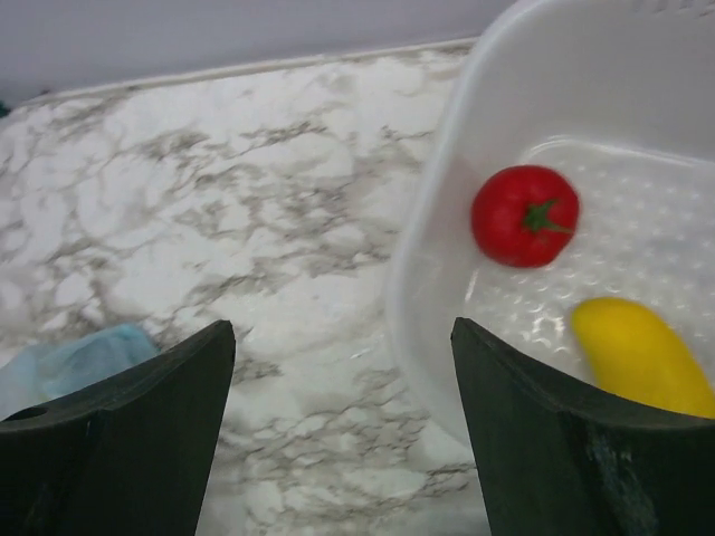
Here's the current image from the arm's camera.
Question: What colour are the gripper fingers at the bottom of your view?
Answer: The gripper fingers are black.

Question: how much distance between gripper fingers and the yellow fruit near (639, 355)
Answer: roughly 10.0 inches

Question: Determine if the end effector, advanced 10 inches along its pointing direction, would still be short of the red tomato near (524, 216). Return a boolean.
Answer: false

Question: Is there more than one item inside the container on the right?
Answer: Yes, there are two visible.

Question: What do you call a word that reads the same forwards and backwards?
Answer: A word that reads the same both ways is called a palindrome.

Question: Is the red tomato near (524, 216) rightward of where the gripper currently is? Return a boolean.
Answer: true

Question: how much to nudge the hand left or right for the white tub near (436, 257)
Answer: 2.3 inches right

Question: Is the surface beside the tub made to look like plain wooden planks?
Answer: No, it has a marble pattern.

